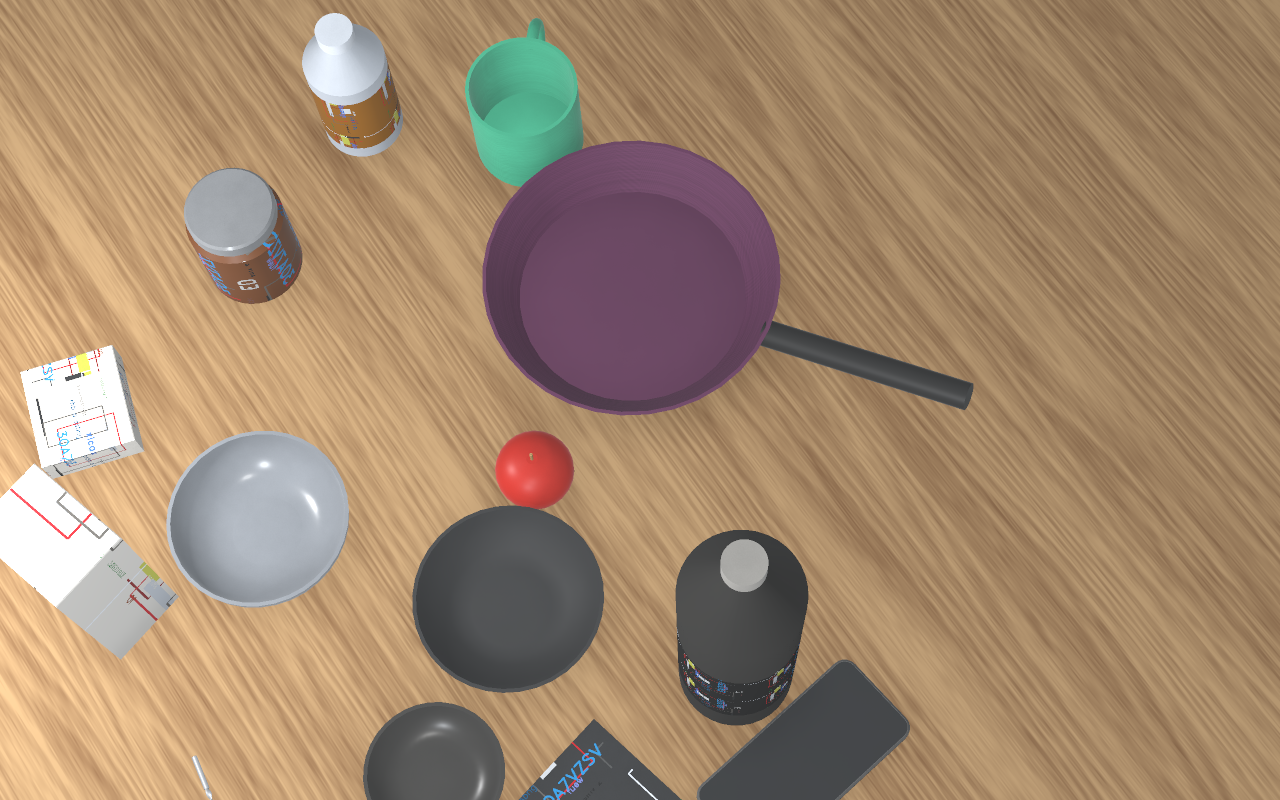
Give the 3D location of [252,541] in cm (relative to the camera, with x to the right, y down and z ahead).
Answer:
(-30.6, 11.2, 158.8)

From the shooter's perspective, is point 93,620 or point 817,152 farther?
point 817,152

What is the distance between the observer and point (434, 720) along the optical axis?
152.8 cm

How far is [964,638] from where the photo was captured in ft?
5.086

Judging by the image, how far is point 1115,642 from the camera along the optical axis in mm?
1546

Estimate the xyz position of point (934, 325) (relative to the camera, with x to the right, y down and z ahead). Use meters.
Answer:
(0.240, -0.061, 1.639)

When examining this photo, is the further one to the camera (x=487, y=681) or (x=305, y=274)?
(x=305, y=274)

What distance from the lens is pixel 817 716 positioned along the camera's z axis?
60.02 inches

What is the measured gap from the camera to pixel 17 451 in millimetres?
1623

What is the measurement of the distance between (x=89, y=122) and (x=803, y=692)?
778mm

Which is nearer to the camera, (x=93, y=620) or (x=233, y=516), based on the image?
(x=93, y=620)

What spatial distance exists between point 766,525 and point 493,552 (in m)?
0.216

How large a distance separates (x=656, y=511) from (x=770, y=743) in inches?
8.07

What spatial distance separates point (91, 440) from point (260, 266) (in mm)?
192

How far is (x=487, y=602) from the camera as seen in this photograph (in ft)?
5.138

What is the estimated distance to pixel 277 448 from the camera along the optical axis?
1.592 metres

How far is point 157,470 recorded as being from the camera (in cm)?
161.5
